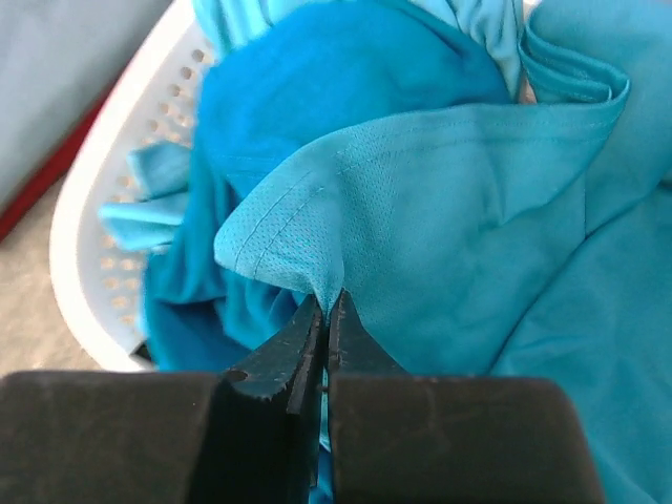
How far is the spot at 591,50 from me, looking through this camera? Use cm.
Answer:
Around 16.8 centimeters.
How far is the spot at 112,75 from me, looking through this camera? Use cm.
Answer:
Around 28.3 centimeters.
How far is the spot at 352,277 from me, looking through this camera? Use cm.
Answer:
Around 15.3 centimeters.
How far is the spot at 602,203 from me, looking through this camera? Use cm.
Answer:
Around 20.4 centimeters.
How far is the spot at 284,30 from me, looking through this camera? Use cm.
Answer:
Around 18.9 centimeters.
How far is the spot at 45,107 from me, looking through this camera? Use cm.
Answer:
Around 27.4 centimeters.
